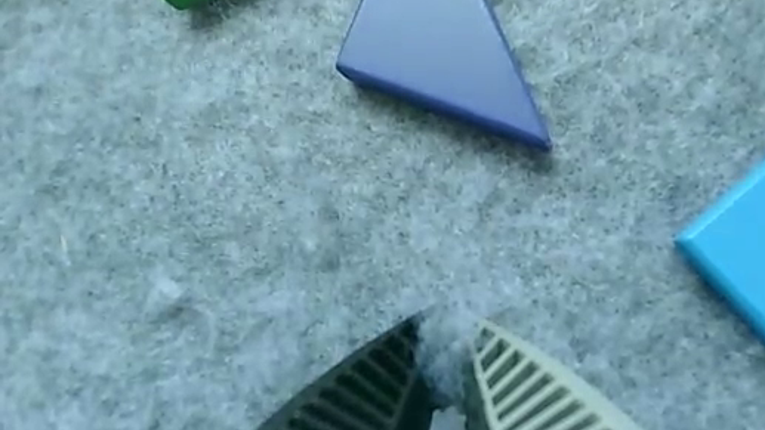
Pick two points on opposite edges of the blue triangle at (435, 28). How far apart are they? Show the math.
Physical span ~ 3.2 cm
Opposite edges: (340, 72), (488, 5)
Apparent span = sqrt((488 - 340)**2 + (72 - 5)**2) = 162 px
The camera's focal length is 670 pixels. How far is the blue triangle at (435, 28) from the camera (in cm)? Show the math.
Depth = focal length * physical span / apparent span = 670 * 3.2 / 162 = 13.2 cm
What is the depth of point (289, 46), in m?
0.146
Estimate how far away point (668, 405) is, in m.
0.126
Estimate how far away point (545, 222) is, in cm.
13.3
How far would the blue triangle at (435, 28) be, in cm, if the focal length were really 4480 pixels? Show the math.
Depth = focal length * physical span / apparent span = 4480 * 3.2 / 162 = 88.5 cm
